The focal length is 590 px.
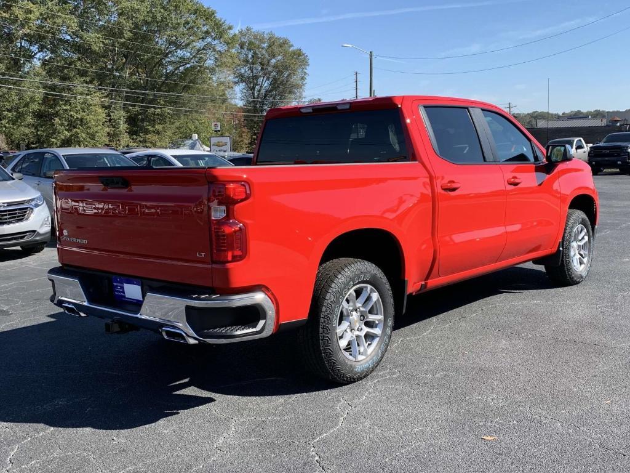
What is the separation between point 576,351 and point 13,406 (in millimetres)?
3950

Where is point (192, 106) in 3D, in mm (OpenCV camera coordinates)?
(-10901, -11502, 52281)

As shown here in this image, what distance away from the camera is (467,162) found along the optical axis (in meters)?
4.83

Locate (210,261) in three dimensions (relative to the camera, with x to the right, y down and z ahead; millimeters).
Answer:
(-578, 137, 3242)

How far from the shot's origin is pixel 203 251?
326 centimetres

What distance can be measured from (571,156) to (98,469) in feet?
16.4

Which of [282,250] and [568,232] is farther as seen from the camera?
[568,232]

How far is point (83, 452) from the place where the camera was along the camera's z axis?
123 inches

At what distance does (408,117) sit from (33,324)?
3915 millimetres

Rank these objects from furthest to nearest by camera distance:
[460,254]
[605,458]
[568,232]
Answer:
[568,232] → [460,254] → [605,458]

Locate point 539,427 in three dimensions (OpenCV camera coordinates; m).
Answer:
(1.25, 1.06, 3.27)

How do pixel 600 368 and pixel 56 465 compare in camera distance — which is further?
pixel 600 368

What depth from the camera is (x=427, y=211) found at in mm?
4352

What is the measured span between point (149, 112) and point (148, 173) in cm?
4932

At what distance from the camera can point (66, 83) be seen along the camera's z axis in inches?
1702

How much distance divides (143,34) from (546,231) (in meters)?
48.0

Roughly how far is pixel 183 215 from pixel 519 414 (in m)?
2.25

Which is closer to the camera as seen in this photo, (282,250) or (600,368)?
(282,250)

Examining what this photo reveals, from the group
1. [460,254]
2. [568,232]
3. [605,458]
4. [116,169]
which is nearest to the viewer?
[605,458]

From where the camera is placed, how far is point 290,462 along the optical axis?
9.82 ft

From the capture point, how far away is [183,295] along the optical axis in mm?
3303

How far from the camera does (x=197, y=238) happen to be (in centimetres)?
327

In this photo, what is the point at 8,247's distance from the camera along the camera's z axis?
9.12 metres
